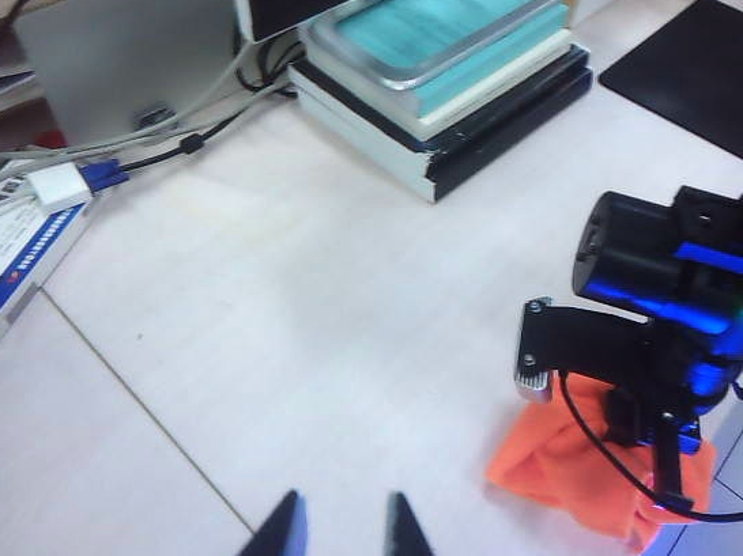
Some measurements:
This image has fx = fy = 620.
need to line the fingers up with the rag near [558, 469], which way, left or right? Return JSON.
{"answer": "right"}
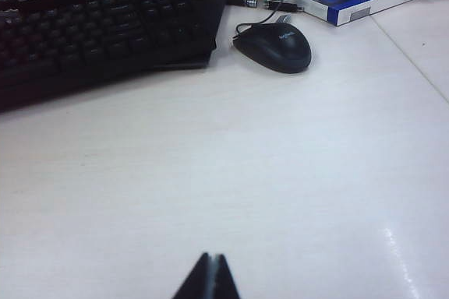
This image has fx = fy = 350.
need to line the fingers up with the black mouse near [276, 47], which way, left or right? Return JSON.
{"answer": "right"}
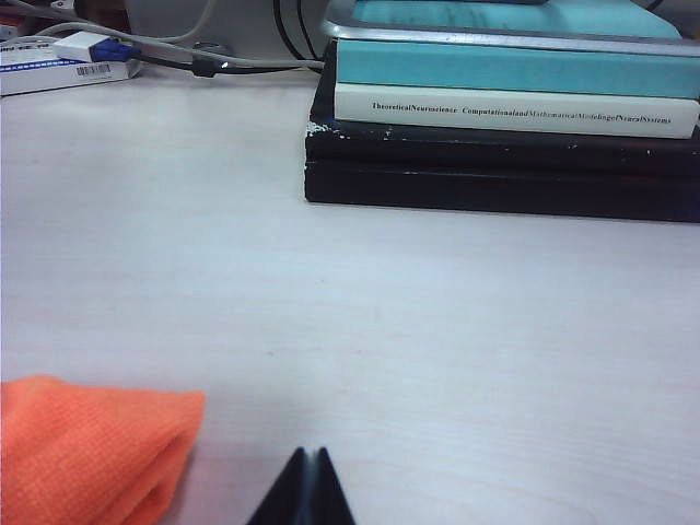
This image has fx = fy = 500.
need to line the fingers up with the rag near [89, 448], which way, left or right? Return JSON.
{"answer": "left"}
